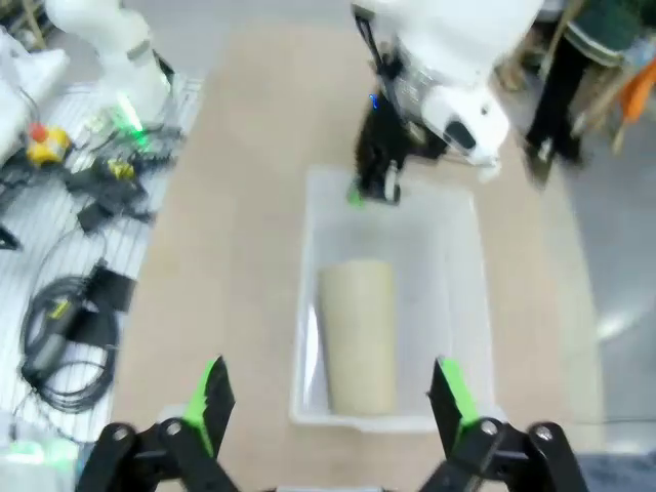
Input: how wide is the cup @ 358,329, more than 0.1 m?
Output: No.
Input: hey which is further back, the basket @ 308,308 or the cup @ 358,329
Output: The basket.
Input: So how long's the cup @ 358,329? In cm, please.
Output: ~15.9 cm.
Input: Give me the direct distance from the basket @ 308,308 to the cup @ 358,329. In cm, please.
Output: ~10.0 cm.
